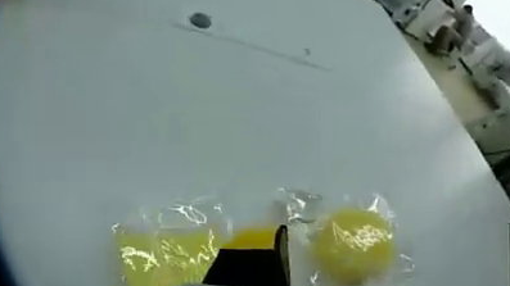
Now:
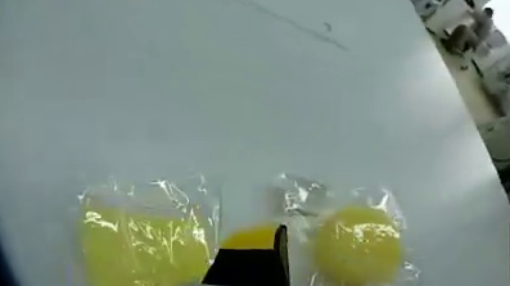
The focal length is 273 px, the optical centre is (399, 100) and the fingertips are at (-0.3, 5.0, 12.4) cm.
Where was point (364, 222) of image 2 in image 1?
[358, 224]
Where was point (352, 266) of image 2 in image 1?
[350, 264]
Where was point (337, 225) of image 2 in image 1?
[334, 228]
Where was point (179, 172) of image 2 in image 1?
[191, 193]
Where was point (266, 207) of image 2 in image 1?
[270, 218]
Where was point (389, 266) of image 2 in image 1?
[385, 261]
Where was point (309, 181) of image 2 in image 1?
[306, 193]
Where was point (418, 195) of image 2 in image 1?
[409, 196]
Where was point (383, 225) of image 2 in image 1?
[376, 224]
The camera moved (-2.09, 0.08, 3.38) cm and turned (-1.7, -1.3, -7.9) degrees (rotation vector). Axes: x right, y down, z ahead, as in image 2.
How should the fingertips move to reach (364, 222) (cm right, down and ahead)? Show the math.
In image 1: (358, 224)
Lens distortion: too large to triangulate
Depth by eye ≈ 22.4 cm
Right of the camera ≈ -3.2 cm
Down from the camera ≈ 10.9 cm
Offset = (right, down, depth) - fingertips = (-3.2, 10.9, 22.4) - (-0.3, 5.0, 12.4) = (-2.9, 5.9, 10.0) cm
Is that point where the fingertips would close? no
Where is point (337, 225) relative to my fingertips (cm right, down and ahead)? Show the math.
In image 1: (334, 228)
Lens distortion: too large to triangulate
Depth by eye ≈ 20.4 cm
Right of the camera ≈ -5.1 cm
Down from the camera ≈ 10.3 cm
Offset = (right, down, depth) - fingertips = (-5.1, 10.3, 20.4) - (-0.3, 5.0, 12.4) = (-4.8, 5.3, 8.0) cm
Is that point where the fingertips would close? no
